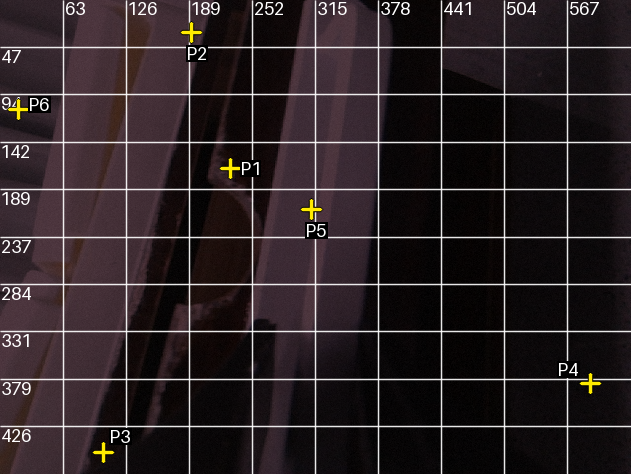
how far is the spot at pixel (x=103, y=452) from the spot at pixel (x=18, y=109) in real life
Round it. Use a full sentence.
Going straight from the spot at pixel (x=18, y=109) to the spot at pixel (x=103, y=452) covers 73 centimeters.
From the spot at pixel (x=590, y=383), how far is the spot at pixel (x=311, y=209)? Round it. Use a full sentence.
Going straight from the spot at pixel (x=590, y=383) to the spot at pixel (x=311, y=209) covers 17 centimeters.
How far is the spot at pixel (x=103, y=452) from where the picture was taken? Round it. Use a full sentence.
The estimated depth of the spot at pixel (x=103, y=452) from the camera is 21 centimeters.
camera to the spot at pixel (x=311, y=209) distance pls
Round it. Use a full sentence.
The spot at pixel (x=311, y=209) sits 16 centimeters from the camera.
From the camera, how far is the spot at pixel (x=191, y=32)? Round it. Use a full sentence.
The estimated depth of the spot at pixel (x=191, y=32) from the camera is 28 centimeters.
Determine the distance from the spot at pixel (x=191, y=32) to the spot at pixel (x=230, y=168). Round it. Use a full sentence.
The direct distance between the spot at pixel (x=191, y=32) and the spot at pixel (x=230, y=168) works out to 16 centimeters.
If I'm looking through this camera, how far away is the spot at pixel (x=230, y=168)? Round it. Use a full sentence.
The range from the camera to the spot at pixel (x=230, y=168) is 16 centimeters.
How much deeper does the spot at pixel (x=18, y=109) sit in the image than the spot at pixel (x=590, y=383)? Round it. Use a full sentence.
With the spot at pixel (x=590, y=383) set to zero depth, the spot at pixel (x=18, y=109) sits at 54 centimeters.
